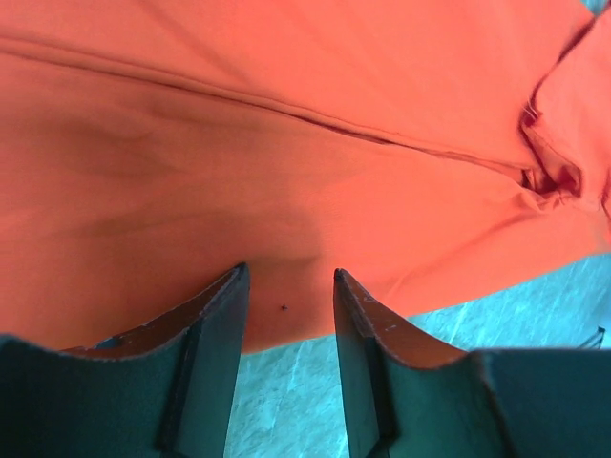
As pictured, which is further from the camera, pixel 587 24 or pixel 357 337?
pixel 587 24

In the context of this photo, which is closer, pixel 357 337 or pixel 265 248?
pixel 357 337

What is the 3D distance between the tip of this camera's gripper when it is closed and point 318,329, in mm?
51

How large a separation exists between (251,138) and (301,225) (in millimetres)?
43

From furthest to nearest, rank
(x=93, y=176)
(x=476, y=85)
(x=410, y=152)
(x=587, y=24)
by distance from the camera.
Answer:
(x=587, y=24)
(x=476, y=85)
(x=410, y=152)
(x=93, y=176)

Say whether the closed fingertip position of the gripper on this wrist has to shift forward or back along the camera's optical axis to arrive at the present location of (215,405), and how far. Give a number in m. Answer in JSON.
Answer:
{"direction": "back", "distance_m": 0.048}

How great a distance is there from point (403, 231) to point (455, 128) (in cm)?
6.9

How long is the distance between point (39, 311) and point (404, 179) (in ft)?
0.55

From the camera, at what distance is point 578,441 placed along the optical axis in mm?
29

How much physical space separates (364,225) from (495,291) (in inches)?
6.83

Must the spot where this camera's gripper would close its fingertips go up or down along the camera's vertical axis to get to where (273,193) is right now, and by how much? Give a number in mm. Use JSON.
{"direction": "up", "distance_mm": 34}

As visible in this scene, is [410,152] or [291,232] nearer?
[291,232]

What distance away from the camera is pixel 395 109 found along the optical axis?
18.5 cm

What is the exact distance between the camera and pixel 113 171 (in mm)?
122

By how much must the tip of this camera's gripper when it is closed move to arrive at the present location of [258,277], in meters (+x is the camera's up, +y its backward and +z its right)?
(-0.002, -0.011, -0.014)

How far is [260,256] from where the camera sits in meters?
0.16

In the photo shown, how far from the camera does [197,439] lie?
0.09 metres

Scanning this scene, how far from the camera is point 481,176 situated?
237 millimetres

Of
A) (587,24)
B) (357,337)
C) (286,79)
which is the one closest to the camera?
(357,337)

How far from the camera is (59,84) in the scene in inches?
4.30

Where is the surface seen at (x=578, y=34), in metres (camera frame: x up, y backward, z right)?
(0.145, -0.273, 0.202)

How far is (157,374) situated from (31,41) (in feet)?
0.32

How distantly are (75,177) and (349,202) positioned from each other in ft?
0.37

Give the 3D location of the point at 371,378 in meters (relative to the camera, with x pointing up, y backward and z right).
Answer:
(-0.026, -0.066, 0.012)

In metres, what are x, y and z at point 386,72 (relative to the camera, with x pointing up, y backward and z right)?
(0.075, -0.177, 0.039)

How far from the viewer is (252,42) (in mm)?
137

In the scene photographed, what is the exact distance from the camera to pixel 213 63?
0.431 ft
